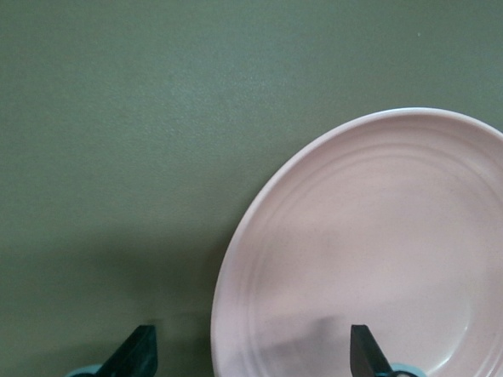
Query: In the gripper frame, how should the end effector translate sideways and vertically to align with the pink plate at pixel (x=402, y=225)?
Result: 79 mm right / 51 mm up
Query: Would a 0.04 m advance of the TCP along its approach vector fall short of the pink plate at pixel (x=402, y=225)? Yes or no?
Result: no
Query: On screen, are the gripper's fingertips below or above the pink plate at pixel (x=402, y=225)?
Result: below
